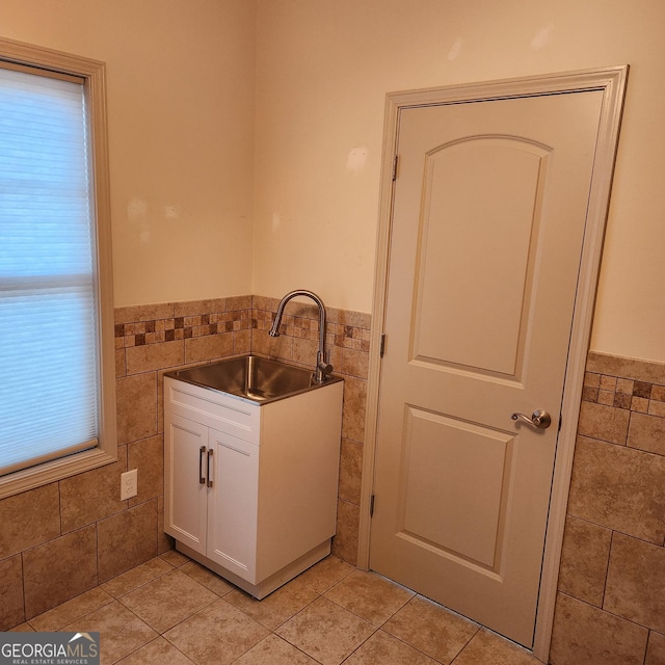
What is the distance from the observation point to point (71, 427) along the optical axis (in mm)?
2289

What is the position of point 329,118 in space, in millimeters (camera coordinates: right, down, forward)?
(-12, -963, 2510)

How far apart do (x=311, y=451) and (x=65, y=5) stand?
198cm

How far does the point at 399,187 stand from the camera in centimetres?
231

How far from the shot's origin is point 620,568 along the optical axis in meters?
1.93

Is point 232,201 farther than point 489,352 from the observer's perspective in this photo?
Yes

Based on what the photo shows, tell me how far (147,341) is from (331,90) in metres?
1.39

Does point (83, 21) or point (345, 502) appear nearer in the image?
point (83, 21)

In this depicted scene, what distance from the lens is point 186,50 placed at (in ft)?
7.95

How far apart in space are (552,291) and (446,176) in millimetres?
609

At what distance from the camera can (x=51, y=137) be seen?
2.06 m

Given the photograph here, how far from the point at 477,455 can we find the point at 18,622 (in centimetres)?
191

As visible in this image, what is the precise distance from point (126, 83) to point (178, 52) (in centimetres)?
31

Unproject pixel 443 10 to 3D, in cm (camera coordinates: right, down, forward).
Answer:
(42, -122, 212)

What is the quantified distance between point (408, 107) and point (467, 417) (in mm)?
1271

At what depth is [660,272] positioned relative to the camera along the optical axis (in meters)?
1.78

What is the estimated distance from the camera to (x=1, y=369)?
2.03 m

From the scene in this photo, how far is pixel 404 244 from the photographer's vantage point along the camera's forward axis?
2322 millimetres

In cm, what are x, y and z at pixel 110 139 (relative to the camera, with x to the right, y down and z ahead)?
(-89, -77, 222)

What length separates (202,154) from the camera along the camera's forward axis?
8.41 ft
